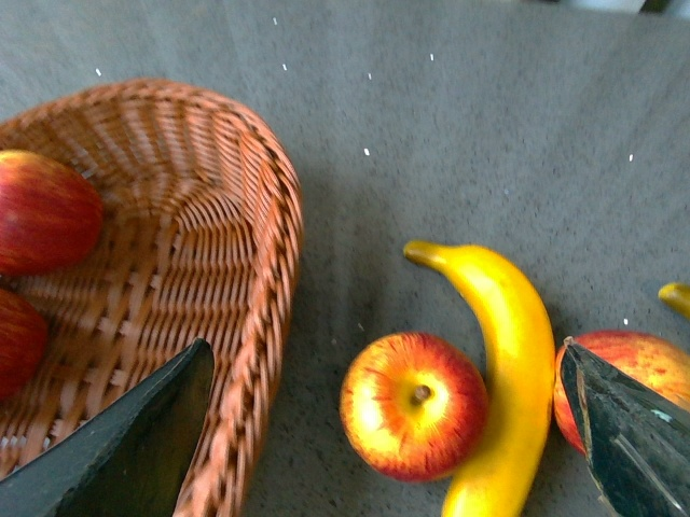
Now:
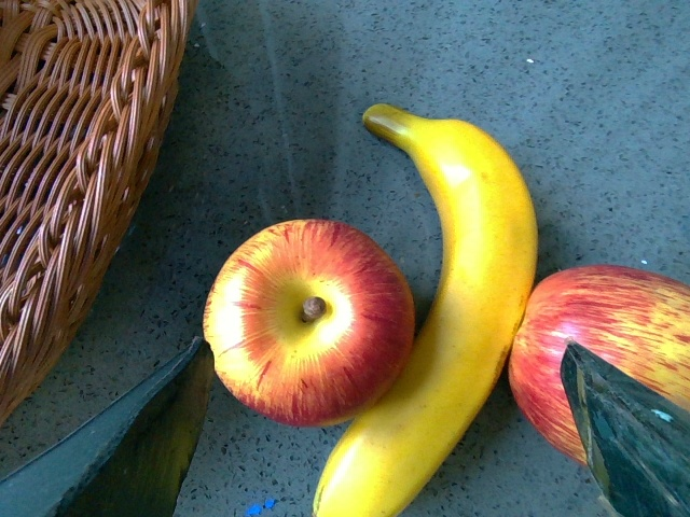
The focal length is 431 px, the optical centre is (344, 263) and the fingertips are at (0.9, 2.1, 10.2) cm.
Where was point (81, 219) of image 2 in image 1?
[269, 357]
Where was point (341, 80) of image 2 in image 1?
[379, 226]
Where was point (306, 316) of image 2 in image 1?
[417, 399]
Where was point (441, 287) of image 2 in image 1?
[491, 364]
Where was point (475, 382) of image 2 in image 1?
[536, 429]
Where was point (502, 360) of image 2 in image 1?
[550, 409]
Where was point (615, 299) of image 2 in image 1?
[612, 353]
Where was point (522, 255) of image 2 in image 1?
[542, 333]
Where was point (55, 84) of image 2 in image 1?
[185, 264]
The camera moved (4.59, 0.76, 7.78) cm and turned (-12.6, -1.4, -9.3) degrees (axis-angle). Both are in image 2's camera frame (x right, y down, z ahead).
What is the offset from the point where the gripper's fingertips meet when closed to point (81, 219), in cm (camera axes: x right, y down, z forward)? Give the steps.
Same point in image 1: (269, 357)
Lens distortion: small
Corrected for the turn = (269, 357) rotated by (12.6, 1.4, 9.3) degrees = (275, 249)
Parallax in x = 275 - 81 = 194 px
Pixels from centre = 275 - 344 = -69 px
Depth = (focal length * move right - pixels from centre * move ahead) / parallax = (431 * 4.59 - (-69) * 7.78) / 194 = (1978.29 - (-536.82)) / 194 = 2515.11 / 194 = 13.0 cm
Right of the camera = (x - centre x) * depth / focal length = (81 - 344) * 13.0 / 431 = -7.9 cm
Down from the camera = (y - centre y) * depth / focal length = (219 - 263) * 13.0 / 431 = -1.3 cm
From the fingertips = (right, down, depth) - fingertips = (-7.9, -1.3, 13.0) - (0.9, 2.1, 10.2) = (-8.8, -3.4, 2.8) cm
If I closed now, would that point be between the fingertips? no
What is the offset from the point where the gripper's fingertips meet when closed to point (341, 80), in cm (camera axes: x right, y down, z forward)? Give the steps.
Same point in image 1: (379, 226)
Lens distortion: small
Corrected for the turn = (379, 226) rotated by (12.6, 1.4, 9.3) degrees = (405, 135)
Parallax in x = 405 - 341 = 64 px
Pixels from centre = 405 - 344 = 61 px
Depth = (focal length * move right - pixels from centre * move ahead) / parallax = (431 * 4.59 - 61 * 7.78) / 64 = (1978.29 - 474.58) / 64 = 1503.71 / 64 = 23.5 cm
Right of the camera = (x - centre x) * depth / focal length = (341 - 344) * 23.5 / 431 = -0.2 cm
Down from the camera = (y - centre y) * depth / focal length = (80 - 263) * 23.5 / 431 = -10.0 cm
From the fingertips = (right, down, depth) - fingertips = (-0.2, -10.0, 23.5) - (0.9, 2.1, 10.2) = (-1.1, -12.1, 13.3) cm
If I closed now, would that point be between the fingertips? no
